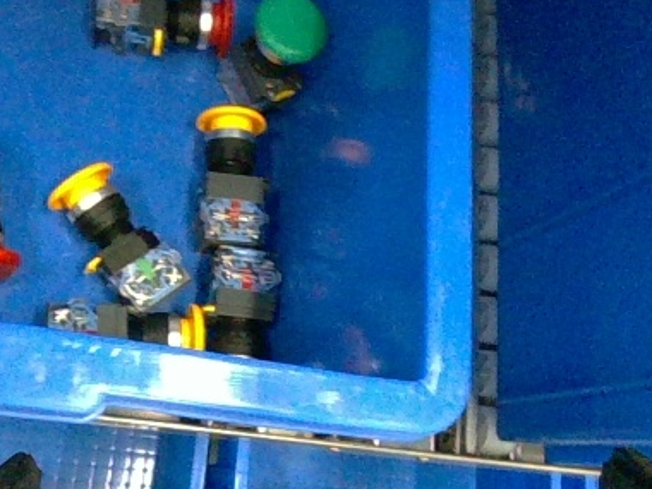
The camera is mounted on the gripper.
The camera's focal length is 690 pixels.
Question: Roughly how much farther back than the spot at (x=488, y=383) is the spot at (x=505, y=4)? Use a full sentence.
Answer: Relative to the spot at (x=488, y=383), the spot at (x=505, y=4) is further back by 6.8 cm.

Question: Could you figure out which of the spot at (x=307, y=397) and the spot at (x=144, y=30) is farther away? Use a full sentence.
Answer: Comparing the spot at (x=144, y=30) and the spot at (x=307, y=397), the more distant object is the spot at (x=144, y=30).

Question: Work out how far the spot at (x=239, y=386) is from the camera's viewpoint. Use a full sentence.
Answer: The spot at (x=239, y=386) appears at a camera distance of 20.3 cm.

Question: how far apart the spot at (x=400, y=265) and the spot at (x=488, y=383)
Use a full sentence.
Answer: The 3D distance between the spot at (x=400, y=265) and the spot at (x=488, y=383) comes to 20.8 cm.

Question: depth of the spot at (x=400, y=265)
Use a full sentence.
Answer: The spot at (x=400, y=265) has a depth from the camera of 25.9 cm.

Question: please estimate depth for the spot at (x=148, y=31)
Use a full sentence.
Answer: Along the camera's viewing axis, the spot at (x=148, y=31) is 38.1 cm out.

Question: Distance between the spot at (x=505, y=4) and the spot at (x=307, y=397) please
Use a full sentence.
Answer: The estimated distance from the spot at (x=307, y=397) to the spot at (x=505, y=4) is 38.3 cm.

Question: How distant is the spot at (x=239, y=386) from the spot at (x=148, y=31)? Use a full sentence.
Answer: The spot at (x=148, y=31) and the spot at (x=239, y=386) sit about 25.0 cm from each other.

